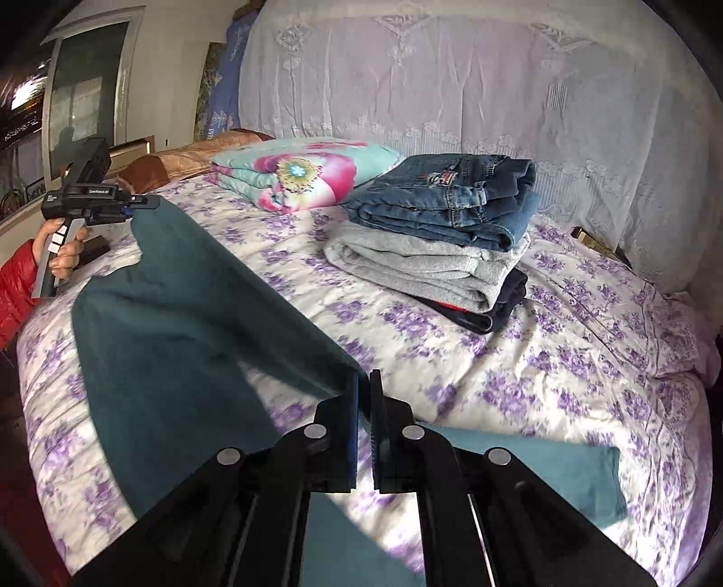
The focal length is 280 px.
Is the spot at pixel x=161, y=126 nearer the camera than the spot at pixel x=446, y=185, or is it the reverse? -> The spot at pixel x=446, y=185
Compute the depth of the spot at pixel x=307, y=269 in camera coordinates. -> 40.3 cm
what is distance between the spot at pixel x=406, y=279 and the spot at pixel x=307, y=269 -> 14.7 cm
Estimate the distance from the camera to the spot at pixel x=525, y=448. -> 20.9 cm
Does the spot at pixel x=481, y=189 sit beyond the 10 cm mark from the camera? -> Yep
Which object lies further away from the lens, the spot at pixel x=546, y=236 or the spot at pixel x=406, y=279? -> The spot at pixel x=546, y=236
